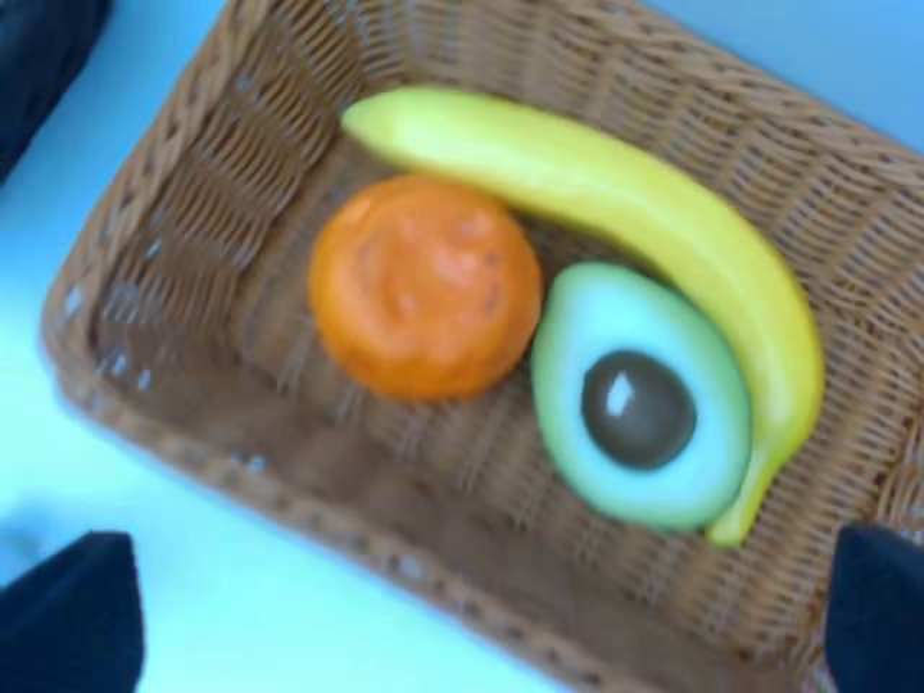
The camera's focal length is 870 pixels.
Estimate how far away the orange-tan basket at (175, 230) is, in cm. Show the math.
Real span ≈ 18.7 cm
Edge pixels: (392, 581), (696, 38)
Span in the image = √((696 - 392)² + (581 - 38)²) = 622 px
Distance = focal length × real span / span in the image = 870 × 18.7 / 622 = 26.2 cm
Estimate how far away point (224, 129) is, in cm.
27.0
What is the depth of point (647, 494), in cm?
26.4
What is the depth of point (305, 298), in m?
0.311
